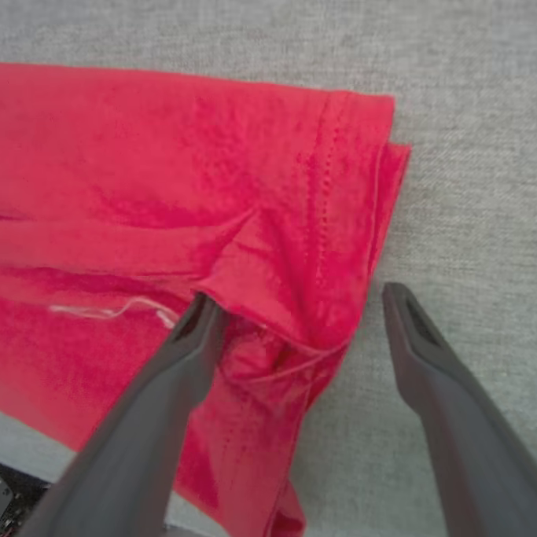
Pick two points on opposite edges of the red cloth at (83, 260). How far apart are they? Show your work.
True span ≈ 13.3 cm
Endpoints: (64, 443), (103, 69)
Span in pixels = √((103 - 64)² + (443 - 69)²) = 376 px
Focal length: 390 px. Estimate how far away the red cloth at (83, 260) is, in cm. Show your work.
Depth = focal length × true span / span in pixels = 390 × 13.3 / 376 = 13.8 cm
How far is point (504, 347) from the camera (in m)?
0.102
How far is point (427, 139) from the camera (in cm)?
10.5
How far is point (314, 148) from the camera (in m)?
0.100
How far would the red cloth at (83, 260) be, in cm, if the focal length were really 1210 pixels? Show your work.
Depth = focal length × true span / span in pixels = 1210 × 13.3 / 376 = 42.8 cm
